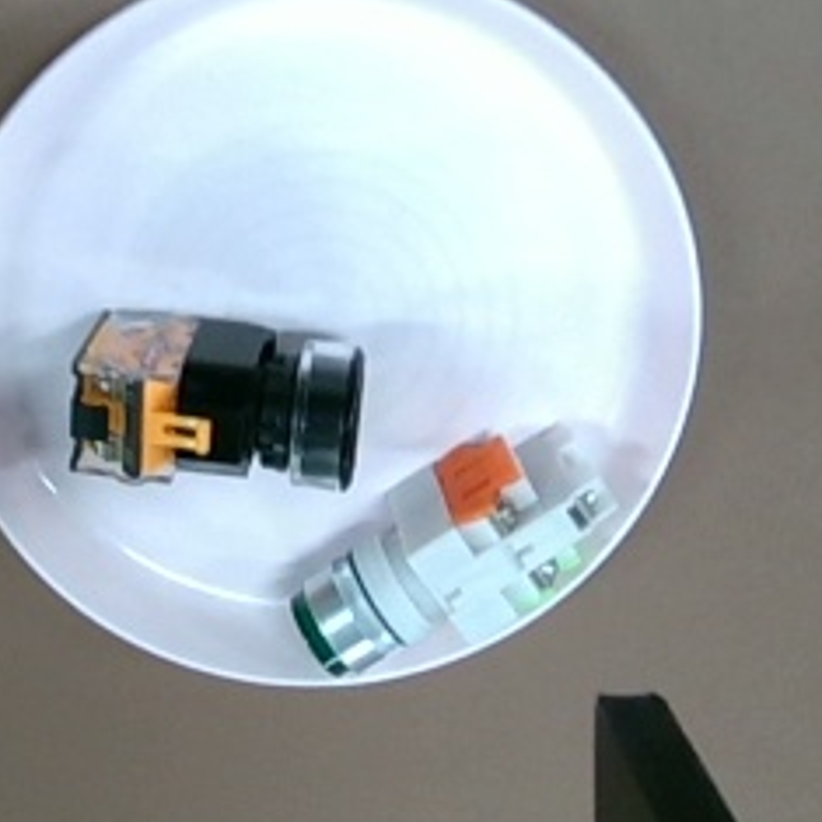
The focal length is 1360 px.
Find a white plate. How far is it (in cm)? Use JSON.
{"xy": [358, 152], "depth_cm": 33.2}
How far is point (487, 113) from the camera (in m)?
0.329
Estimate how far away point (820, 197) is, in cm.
34.2
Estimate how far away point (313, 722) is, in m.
0.371
